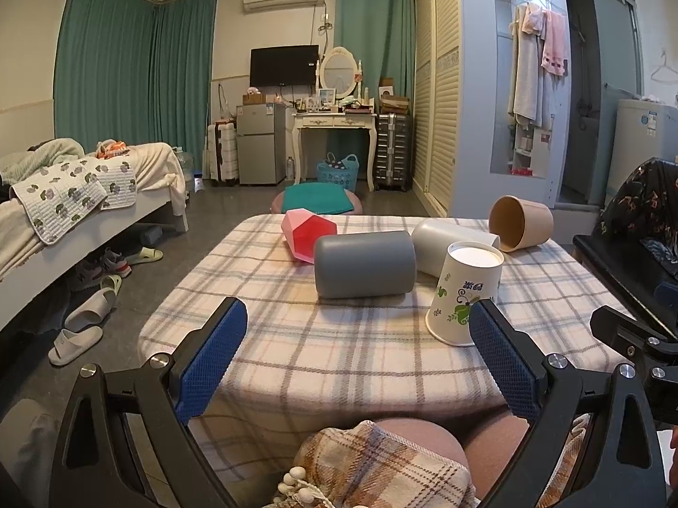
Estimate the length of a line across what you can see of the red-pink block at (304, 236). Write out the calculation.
Real size ≈ 6.1 cm
Opposite edges: (295, 256), (315, 214)
Size in the image = √((315 − 295)² + (256 − 214)²) = 47 px
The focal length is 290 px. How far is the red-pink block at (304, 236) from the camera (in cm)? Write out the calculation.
Depth = focal length × real size ÷ size in the image = 290 × 6.1 ÷ 47 = 37.6 cm
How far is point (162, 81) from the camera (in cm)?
266.9
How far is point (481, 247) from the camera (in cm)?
25.5
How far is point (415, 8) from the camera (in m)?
2.31
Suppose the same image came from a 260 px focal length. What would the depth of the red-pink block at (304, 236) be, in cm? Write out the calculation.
Depth = focal length × real size ÷ size in the image = 260 × 6.1 ÷ 47 = 33.7 cm
